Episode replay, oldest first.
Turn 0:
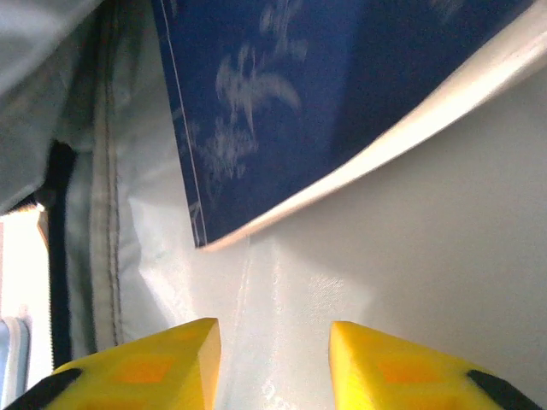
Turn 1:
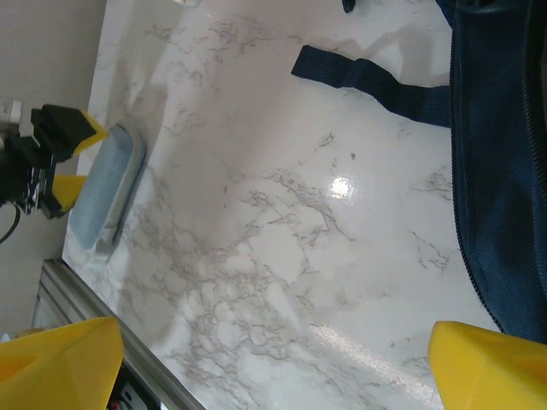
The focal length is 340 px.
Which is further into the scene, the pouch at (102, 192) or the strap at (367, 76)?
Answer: the pouch
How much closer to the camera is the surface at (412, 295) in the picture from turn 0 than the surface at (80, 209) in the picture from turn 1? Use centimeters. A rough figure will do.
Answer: 32 cm
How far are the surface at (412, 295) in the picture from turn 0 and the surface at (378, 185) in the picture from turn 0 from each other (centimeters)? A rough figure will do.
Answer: 4 cm
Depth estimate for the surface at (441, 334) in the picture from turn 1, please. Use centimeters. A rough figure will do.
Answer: 9 cm
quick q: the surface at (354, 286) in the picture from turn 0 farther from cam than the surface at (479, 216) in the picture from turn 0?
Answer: yes
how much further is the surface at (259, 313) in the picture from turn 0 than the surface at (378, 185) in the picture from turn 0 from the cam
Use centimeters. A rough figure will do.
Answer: 4 cm
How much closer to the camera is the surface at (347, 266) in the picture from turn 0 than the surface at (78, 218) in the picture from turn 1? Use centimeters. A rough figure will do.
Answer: 31 cm
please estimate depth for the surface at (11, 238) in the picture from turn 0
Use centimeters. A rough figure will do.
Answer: 55 cm
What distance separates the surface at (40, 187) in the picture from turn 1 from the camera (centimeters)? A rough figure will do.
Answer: 37 cm
